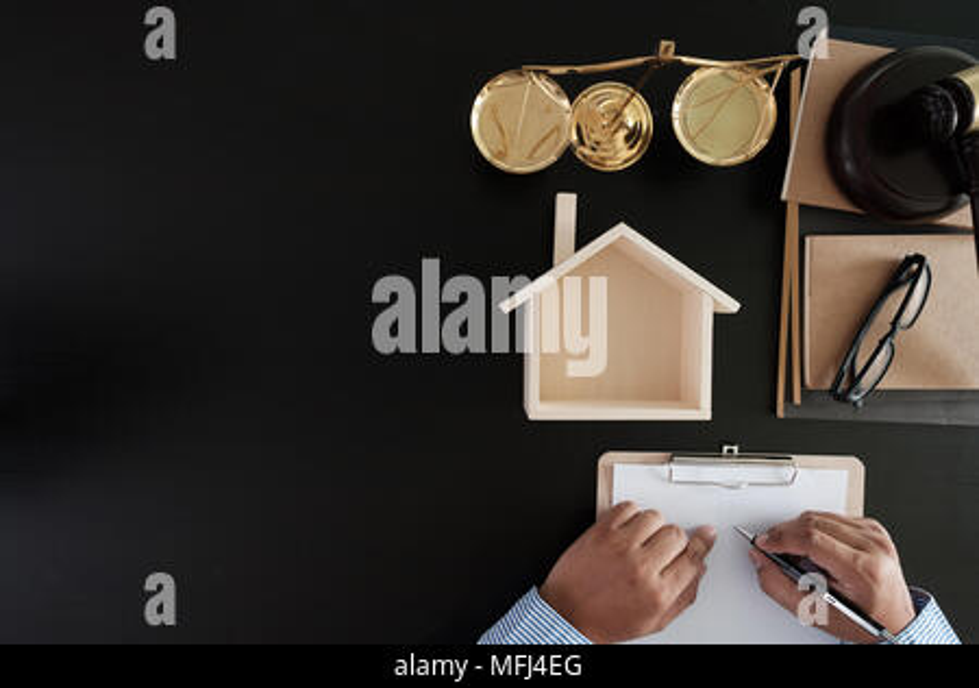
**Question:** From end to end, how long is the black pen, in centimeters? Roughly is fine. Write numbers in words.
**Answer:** Fifteen centimetres

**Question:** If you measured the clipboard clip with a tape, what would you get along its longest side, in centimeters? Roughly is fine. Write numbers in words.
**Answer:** Ten centimetres

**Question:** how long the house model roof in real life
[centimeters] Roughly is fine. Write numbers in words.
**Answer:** Seventeen centimetres

